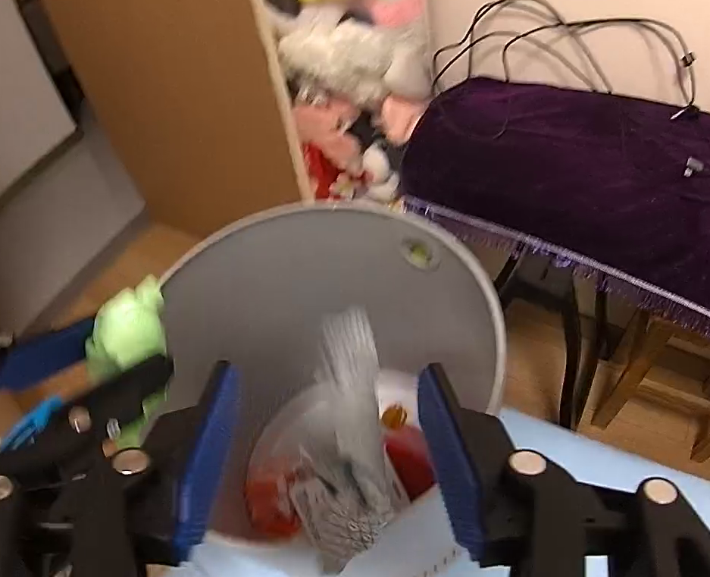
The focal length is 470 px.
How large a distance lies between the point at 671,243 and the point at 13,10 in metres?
2.722

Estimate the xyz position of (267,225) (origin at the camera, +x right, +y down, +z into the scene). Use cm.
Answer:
(-6.0, -4.3, 31.4)

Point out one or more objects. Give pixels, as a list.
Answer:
- blurred silvery wrapper (347, 453)

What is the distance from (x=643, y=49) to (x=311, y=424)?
0.669 metres

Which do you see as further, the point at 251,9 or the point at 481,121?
the point at 251,9

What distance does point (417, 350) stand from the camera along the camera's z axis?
0.414 m

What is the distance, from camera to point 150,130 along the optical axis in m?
1.188

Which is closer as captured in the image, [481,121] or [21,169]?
[481,121]

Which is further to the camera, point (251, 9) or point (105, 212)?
point (105, 212)

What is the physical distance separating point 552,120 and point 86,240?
170.3 cm

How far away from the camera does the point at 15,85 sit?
1.776 metres

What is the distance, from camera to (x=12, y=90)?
1.775 meters

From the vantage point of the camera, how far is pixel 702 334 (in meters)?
0.471

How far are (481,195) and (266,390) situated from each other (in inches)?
13.69

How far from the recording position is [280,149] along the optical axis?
0.948 metres

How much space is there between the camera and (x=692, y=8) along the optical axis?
42.1 cm

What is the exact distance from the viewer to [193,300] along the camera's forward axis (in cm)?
30.9

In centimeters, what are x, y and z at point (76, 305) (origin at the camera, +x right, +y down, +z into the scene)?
(-95.7, 7.4, 139.9)
